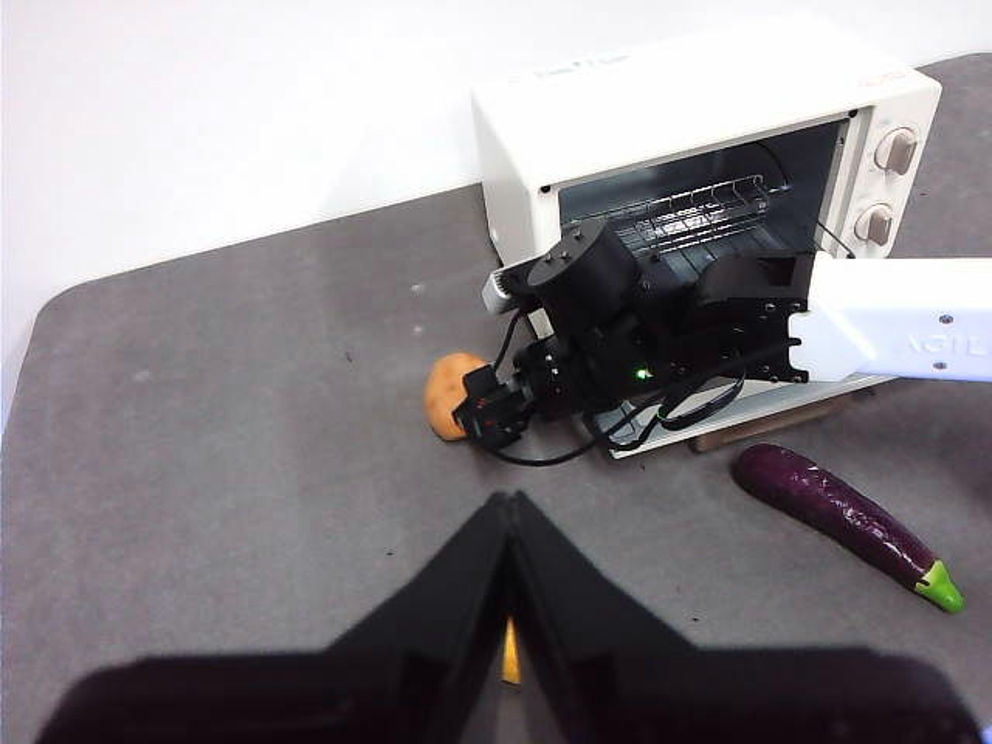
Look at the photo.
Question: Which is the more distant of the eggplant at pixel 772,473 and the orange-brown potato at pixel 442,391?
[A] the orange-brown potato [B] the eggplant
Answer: A

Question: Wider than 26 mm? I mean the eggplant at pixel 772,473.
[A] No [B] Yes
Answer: B

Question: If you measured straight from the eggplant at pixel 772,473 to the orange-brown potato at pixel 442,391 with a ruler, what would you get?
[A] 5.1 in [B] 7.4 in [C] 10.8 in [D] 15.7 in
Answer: C

